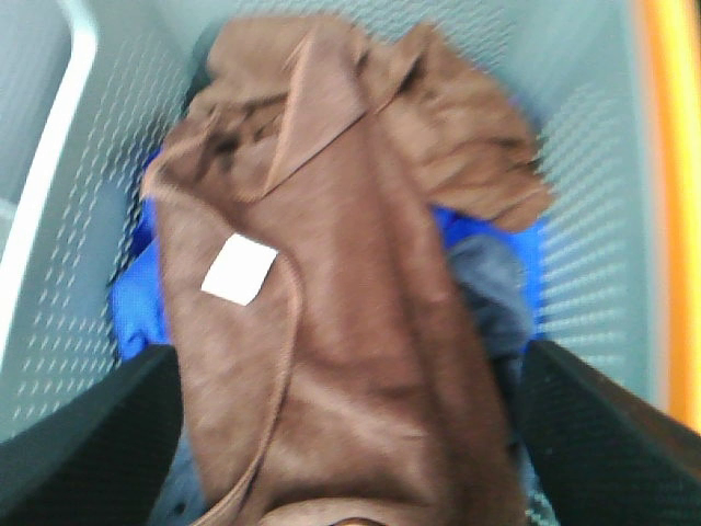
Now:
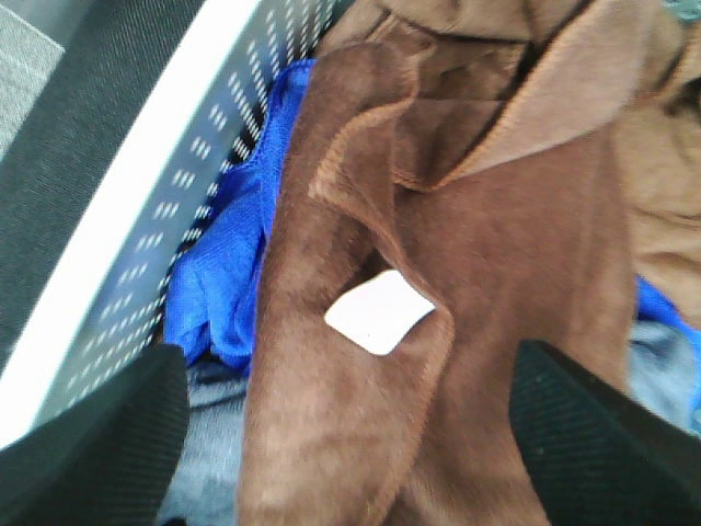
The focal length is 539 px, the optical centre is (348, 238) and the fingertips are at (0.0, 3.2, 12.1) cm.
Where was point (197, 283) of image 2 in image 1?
[127, 302]
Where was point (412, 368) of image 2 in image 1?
[280, 307]
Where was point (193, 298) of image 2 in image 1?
[128, 313]
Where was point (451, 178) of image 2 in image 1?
[271, 184]
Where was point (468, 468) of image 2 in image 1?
[337, 360]
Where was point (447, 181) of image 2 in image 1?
[269, 187]
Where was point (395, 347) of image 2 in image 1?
[259, 294]
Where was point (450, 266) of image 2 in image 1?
[287, 234]
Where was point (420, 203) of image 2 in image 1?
[258, 206]
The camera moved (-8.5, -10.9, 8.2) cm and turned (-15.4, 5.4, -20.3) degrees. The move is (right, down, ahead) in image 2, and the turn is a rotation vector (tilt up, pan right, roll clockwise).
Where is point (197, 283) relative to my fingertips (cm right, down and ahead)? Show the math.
Match in image 1: (127, 302)
Lens distortion: small
Corrected for the turn = (127, 302) rotated by (15.4, -5.4, 20.3) degrees = (77, 62)
Parallax in y = 62 - 283 = -221 px
Pixels from centre = 62 - 238 = -176 px
Depth = (focal length * move down - pixels from centre * move ahead) / parallax = (539 * (-10.9) - (-176) * 8.2) / (-221) = (-5875.1 - (-1443.2)) / (-221) = -4431.9 / (-221) = 20.1 cm
Right of the camera = (x - centre x) * depth / focal length = (197 - 348) * 20.1 / 539 = -5.6 cm
Down from the camera = (y - centre y) * depth / focal length = (283 - 238) * 20.1 / 539 = 1.7 cm
From the fingertips = (right, down, depth) - fingertips = (-5.6, 1.7, 20.1) - (0.0, 3.2, 12.1) = (-5.6, -1.5, 8.0) cm
Between the fingers? no
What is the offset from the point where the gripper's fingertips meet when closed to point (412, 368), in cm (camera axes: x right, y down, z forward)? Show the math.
Match in image 1: (280, 307)
Lens distortion: small
Corrected for the turn = (280, 307) rotated by (15.4, -5.4, 20.3) degrees = (233, 126)
Parallax in y = 126 - 368 = -242 px
Pixels from centre = 126 - 238 = -112 px
Depth = (focal length * move down - pixels from centre * move ahead) / parallax = (539 * (-10.9) - (-112) * 8.2) / (-242) = (-5875.1 - (-918.4)) / (-242) = -4956.7 / (-242) = 20.5 cm
Right of the camera = (x - centre x) * depth / focal length = (412 - 348) * 20.5 / 539 = 2.4 cm
Down from the camera = (y - centre y) * depth / focal length = (368 - 238) * 20.5 / 539 = 4.9 cm
From the fingertips = (right, down, depth) - fingertips = (2.4, 4.9, 20.5) - (0.0, 3.2, 12.1) = (2.4, 1.7, 8.4) cm
Between the fingers? no
